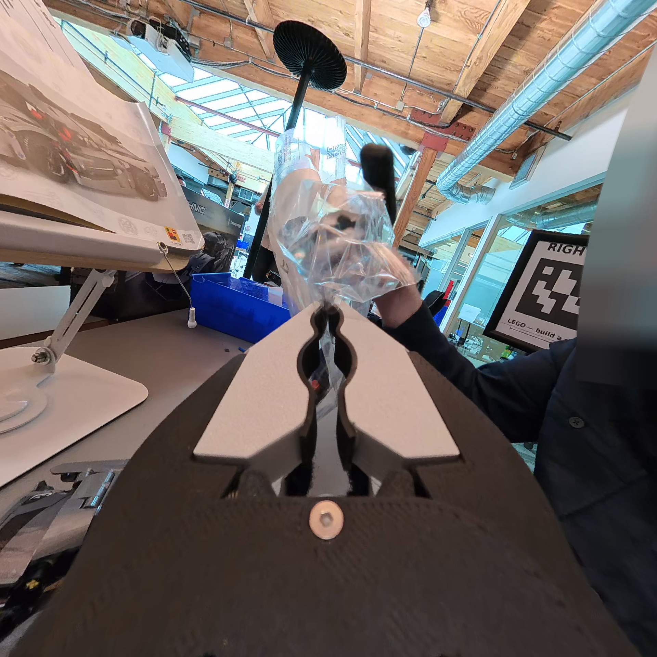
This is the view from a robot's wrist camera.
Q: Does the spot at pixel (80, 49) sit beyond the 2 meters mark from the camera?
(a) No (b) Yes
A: b
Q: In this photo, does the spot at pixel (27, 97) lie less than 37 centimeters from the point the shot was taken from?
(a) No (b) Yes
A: b
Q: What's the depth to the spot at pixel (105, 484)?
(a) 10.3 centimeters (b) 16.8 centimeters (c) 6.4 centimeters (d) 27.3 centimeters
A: b
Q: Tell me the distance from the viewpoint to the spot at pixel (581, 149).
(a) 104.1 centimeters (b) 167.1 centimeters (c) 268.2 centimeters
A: c
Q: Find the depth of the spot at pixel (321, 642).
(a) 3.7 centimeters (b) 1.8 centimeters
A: a
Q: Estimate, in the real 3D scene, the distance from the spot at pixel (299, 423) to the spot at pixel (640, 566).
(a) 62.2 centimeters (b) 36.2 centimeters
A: b
